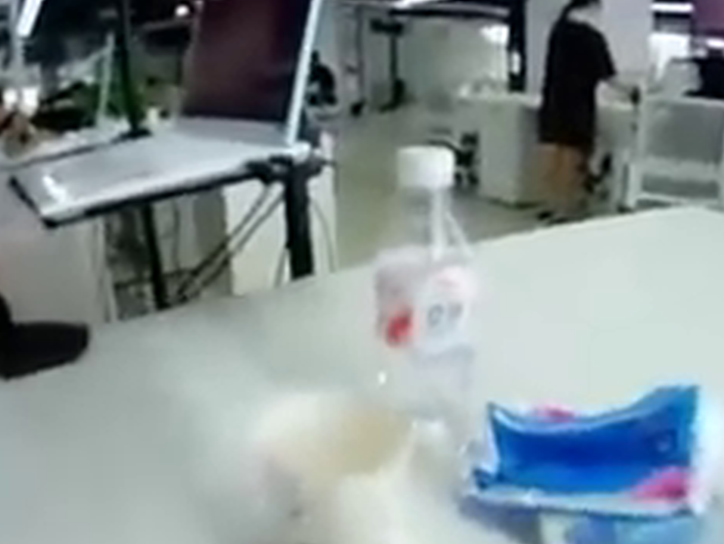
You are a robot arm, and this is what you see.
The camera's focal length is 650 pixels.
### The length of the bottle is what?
17.2 cm

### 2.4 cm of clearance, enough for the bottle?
no

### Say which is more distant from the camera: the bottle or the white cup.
the bottle

